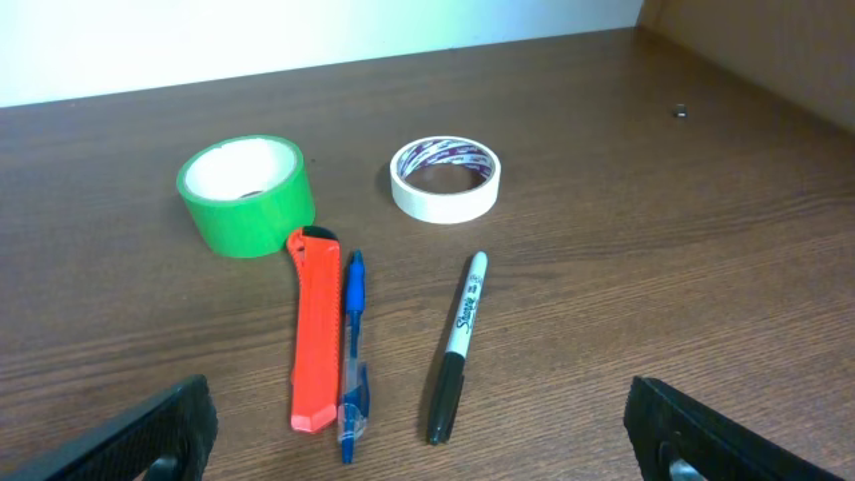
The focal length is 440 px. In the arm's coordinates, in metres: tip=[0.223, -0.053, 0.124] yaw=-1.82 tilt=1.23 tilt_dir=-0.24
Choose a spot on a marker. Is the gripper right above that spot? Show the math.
Marker: pixel (449, 381)
Where the gripper would land: below the image
Offset right in the image: about 0.010 m
Offset up in the image: about 0.073 m
Image right, in the arm's axes = (cos(yaw), sin(yaw)) = (cos(-1.82), sin(-1.82)) = (-0.247, -0.969)
Image up, in the arm's axes = (-sin(yaw), cos(yaw)) = (0.969, -0.247)
Move = offset right * image right + offset up * image up = 0.010 * (-0.247, -0.969) + 0.073 * (0.969, -0.247) = (0.068, -0.028) m
New position = tip + move = (0.223, -0.053) + (0.068, -0.028) = (0.291, -0.081) m
Length of the move = sqrt(0.068^2 + (-0.028)^2) = 0.074 m
Lined up (within 0.02 m)? 0.074 >= 0.02, so no
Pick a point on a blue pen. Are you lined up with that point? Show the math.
Blue pen: pixel (354, 405)
Where the gripper would land: below the image
Offset right in the image: about -0.040 m
Offset up in the image: about 0.061 m
Image right, in the arm's axes = (cos(yaw), sin(yaw)) = (cos(-1.82), sin(-1.82)) = (-0.247, -0.969)
Image up, in the arm's axes = (-sin(yaw), cos(yaw)) = (0.969, -0.247)
Move = offset right * image right + offset up * image up = -0.040 * (-0.247, -0.969) + 0.061 * (0.969, -0.247) = (0.069, 0.024) m
New position = tip + move = (0.223, -0.053) + (0.069, 0.024) = (0.292, -0.029) m
Length of the move = sqrt(0.069^2 + 0.024^2) = 0.073 m
Lined up (within 0.02 m)? 0.073 >= 0.02, so no
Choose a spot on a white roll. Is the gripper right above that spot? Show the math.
White roll: pixel (456, 207)
Where the gripper would land: below the image
Offset right in the image: about 0.021 m
Offset up in the image: about 0.215 m
Image right, in the arm's axes = (cos(yaw), sin(yaw)) = (cos(-1.82), sin(-1.82)) = (-0.247, -0.969)
Image up, in the arm's axes = (-sin(yaw), cos(yaw)) = (0.969, -0.247)
Move = offset right * image right + offset up * image up = 0.021 * (-0.247, -0.969) + 0.215 * (0.969, -0.247) = (0.203, -0.073) m
New position = tip + move = (0.223, -0.053) + (0.203, -0.073) = (0.426, -0.126) m
Length of the move = sqrt(0.203^2 + (-0.073)^2) = 0.216 m
Lined up (within 0.02 m)? 0.216 >= 0.02, so no
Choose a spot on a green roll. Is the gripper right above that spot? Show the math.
Green roll: pixel (242, 182)
Where the gripper would land: below the image
Offset right in the image: about -0.158 m
Offset up in the image: about 0.251 m
Image right, in the arm's axes = (cos(yaw), sin(yaw)) = (cos(-1.82), sin(-1.82)) = (-0.247, -0.969)
Image up, in the arm's axes = (-sin(yaw), cos(yaw)) = (0.969, -0.247)
Move = offset right * image right + offset up * image up = -0.158 * (-0.247, -0.969) + 0.251 * (0.969, -0.247) = (0.282, 0.091) m
New position = tip + move = (0.223, -0.053) + (0.282, 0.091) = (0.505, 0.038) m
Length of the move = sqrt(0.282^2 + 0.091^2) = 0.296 m
Lined up (within 0.02 m)? 0.296 >= 0.02, so no
